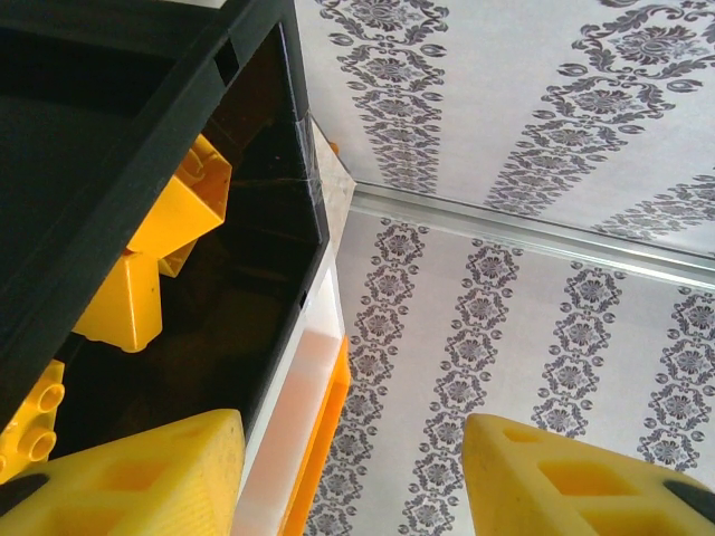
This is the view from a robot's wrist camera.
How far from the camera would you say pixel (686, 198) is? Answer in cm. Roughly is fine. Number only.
38
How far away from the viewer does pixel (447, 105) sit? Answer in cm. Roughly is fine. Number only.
32
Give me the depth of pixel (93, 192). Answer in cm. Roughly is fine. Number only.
7
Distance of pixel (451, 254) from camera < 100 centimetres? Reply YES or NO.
YES
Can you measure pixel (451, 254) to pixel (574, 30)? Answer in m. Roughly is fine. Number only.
0.43
